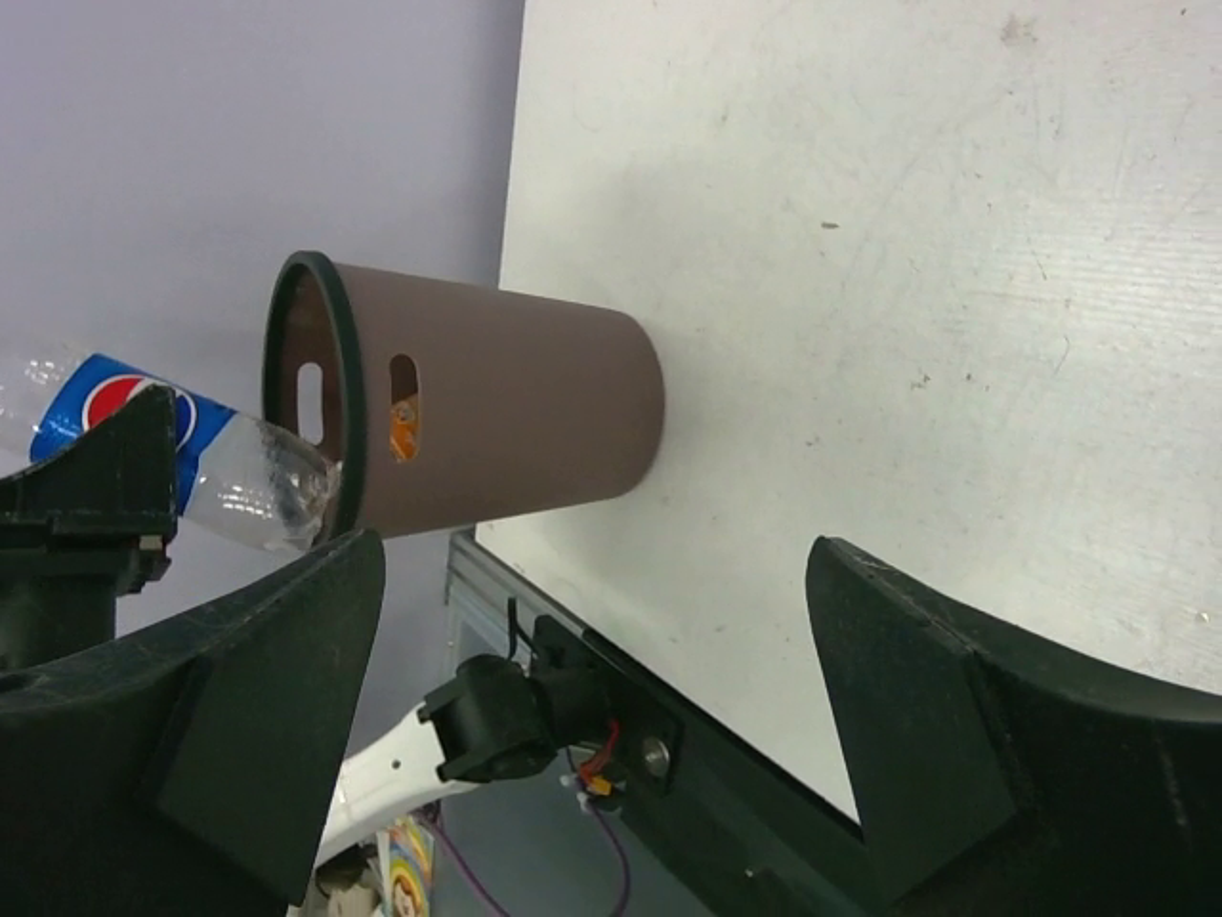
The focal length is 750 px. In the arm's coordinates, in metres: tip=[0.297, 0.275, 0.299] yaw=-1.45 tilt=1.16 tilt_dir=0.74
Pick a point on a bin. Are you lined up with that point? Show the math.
Bin: at (516, 411)
Where the gripper would land if lowered vertically: (1135, 490)
Error right in the image ≈ -0.297 m
Error up in the image ≈ 0.039 m
Image right, in the arm's axes = (cos(yaw), sin(yaw)) = (cos(-1.45), sin(-1.45)) = (0.121, -0.993)
Image up, in the arm's axes = (-sin(yaw), cos(yaw)) = (0.993, 0.121)
Move = error right × image right + error up × image up = -0.297 × (0.121, -0.993) + 0.039 × (0.993, 0.121) = (0.003, 0.300) m
New position = tip + move = (0.297, 0.275) + (0.003, 0.300) = (0.300, 0.575) m
Distance to move = √(0.003² + 0.300²) = 0.300 m
Lined up (within 0.02 m)? 0.300 ≥ 0.02, so no
